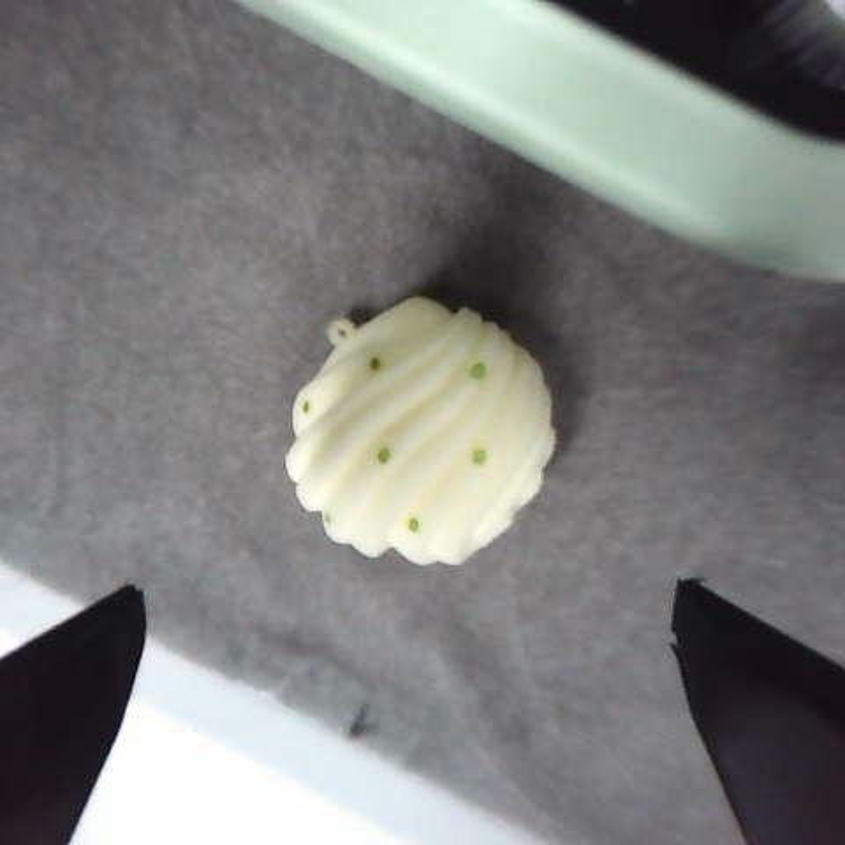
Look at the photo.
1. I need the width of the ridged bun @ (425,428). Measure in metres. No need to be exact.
approx. 0.05 metres
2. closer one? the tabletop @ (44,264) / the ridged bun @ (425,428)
the ridged bun
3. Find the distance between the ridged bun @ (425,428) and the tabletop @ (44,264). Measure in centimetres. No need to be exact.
approx. 10 centimetres
